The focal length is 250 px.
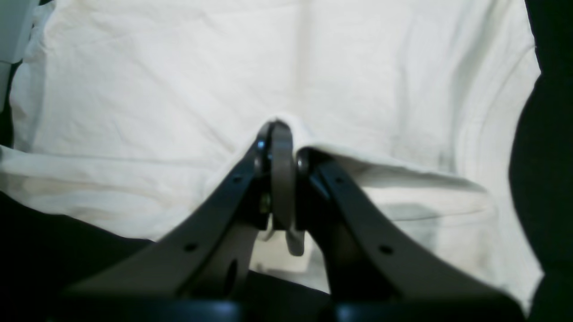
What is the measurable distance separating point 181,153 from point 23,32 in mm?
421

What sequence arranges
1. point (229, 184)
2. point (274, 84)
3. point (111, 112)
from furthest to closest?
point (111, 112) > point (274, 84) > point (229, 184)

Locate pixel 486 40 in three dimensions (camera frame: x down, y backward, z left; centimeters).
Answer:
(-9.2, -18.4, -15.1)

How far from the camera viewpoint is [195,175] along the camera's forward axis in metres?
0.269

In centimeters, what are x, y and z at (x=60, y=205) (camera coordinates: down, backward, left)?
(6.2, -34.4, 32.2)

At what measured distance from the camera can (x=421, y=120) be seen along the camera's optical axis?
196mm

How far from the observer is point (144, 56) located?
0.308 meters

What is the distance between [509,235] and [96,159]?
1.468ft

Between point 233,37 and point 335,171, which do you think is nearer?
point 335,171

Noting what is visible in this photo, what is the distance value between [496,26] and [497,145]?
90 millimetres

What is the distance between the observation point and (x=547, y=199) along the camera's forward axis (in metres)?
0.168

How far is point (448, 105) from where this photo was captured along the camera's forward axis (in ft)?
0.625

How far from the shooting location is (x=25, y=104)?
396 mm

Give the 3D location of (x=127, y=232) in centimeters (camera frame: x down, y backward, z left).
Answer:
(8.7, -29.8, 19.5)

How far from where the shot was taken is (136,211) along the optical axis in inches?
11.66

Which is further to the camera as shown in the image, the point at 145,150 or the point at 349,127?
the point at 145,150

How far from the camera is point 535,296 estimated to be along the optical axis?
166 millimetres

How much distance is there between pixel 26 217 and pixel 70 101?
19.8 cm

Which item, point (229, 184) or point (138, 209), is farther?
point (138, 209)

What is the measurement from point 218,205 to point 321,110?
17.1 centimetres

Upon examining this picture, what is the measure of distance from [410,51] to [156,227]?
314 mm

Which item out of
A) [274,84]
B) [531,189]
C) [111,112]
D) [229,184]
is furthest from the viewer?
[111,112]

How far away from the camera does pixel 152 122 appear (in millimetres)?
296
